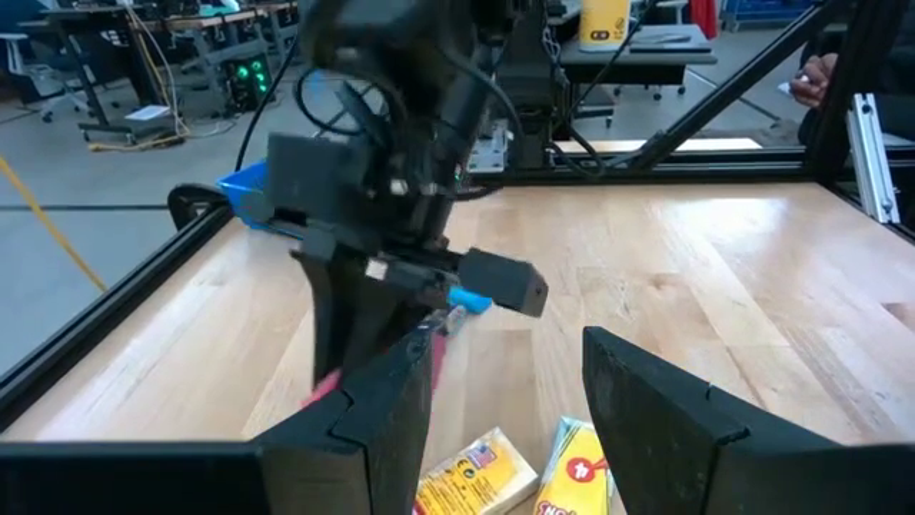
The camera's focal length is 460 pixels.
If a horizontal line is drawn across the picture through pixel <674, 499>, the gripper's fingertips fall above it.
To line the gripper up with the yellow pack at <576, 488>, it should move 0.047 m right and 0.128 m down.
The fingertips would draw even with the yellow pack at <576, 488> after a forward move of 0.080 m.
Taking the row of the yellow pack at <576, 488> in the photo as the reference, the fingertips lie above it.
